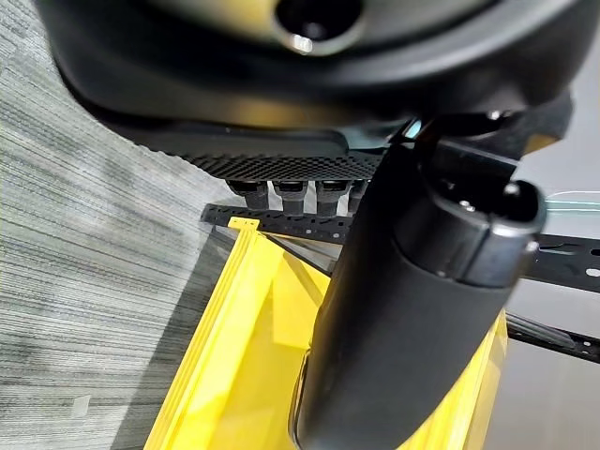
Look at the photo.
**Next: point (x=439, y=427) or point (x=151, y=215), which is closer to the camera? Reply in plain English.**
The closer one is point (x=439, y=427).

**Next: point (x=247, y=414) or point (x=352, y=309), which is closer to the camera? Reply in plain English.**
The closer one is point (x=352, y=309).

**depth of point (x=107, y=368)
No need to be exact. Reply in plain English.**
22 inches or so.

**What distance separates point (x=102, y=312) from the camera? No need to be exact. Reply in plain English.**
Roughly 22 inches.

